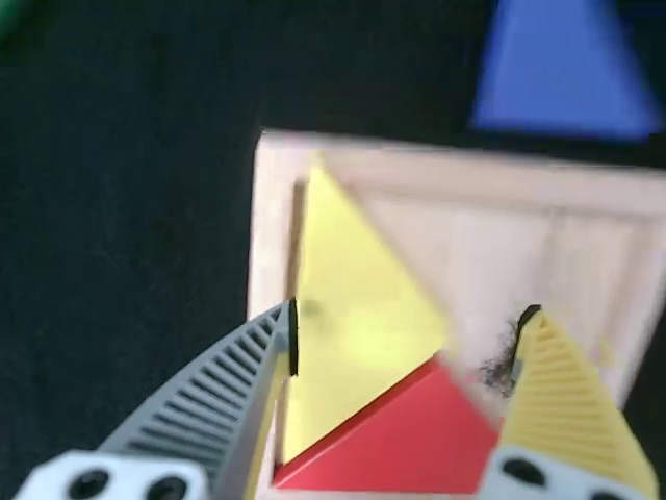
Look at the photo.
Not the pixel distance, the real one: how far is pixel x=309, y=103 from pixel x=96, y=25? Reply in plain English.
The estimated distance from pixel x=96, y=25 to pixel x=309, y=103 is 5.3 centimeters.
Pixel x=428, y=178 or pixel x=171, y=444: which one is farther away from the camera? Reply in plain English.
Out of pixel x=428, y=178 and pixel x=171, y=444, the one further from the camera is pixel x=428, y=178.
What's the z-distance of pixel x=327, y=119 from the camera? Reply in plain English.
Looking through the camera, pixel x=327, y=119 is about 12.0 centimeters away.
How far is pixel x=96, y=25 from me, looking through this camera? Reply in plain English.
Along the camera's viewing axis, pixel x=96, y=25 is 11.1 centimeters out.
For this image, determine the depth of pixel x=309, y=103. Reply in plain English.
The camera is separated from pixel x=309, y=103 by 11.9 centimeters.
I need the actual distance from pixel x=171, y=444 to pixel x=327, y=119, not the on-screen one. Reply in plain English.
The distance separating pixel x=171, y=444 and pixel x=327, y=119 is roughly 8.1 centimeters.
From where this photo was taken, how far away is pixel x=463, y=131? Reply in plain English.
The depth of pixel x=463, y=131 is 12.1 centimeters.
